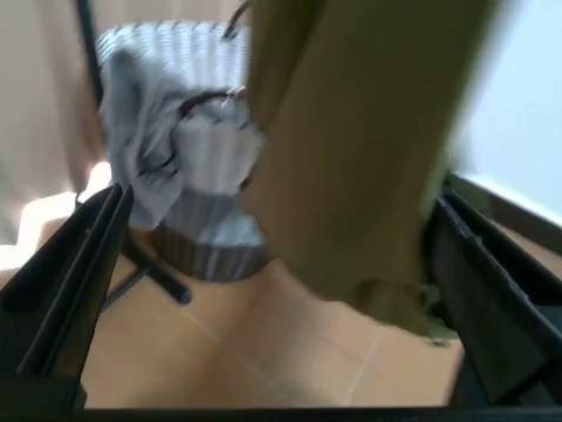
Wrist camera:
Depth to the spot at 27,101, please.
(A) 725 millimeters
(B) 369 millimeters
A
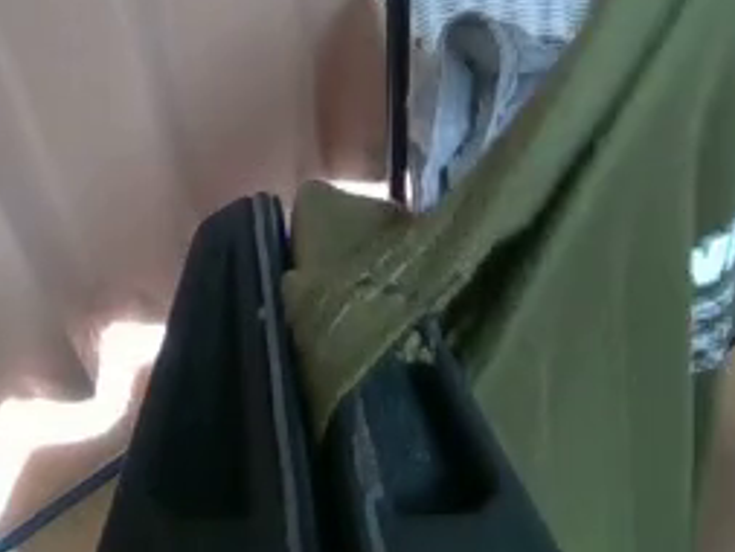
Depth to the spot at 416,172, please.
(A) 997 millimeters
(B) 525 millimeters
A
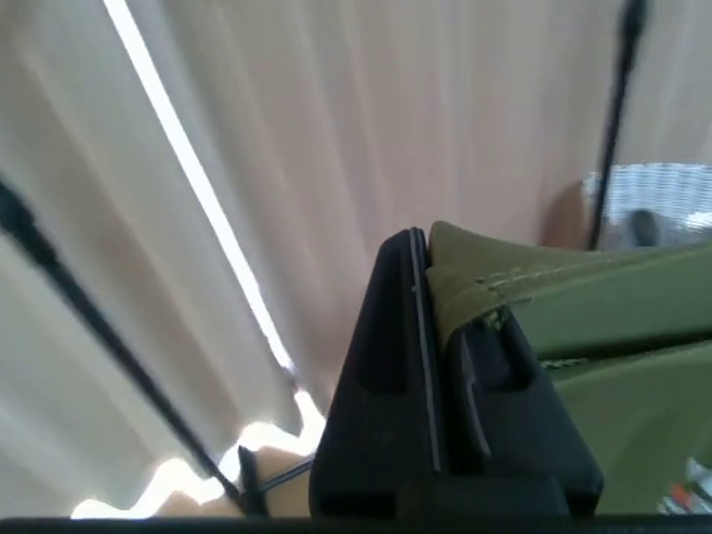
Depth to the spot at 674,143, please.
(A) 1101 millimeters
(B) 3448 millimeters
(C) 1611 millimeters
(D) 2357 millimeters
A
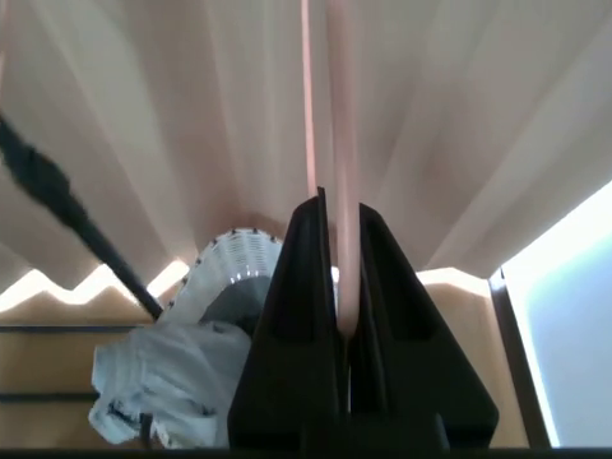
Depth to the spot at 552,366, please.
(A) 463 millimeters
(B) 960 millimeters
B
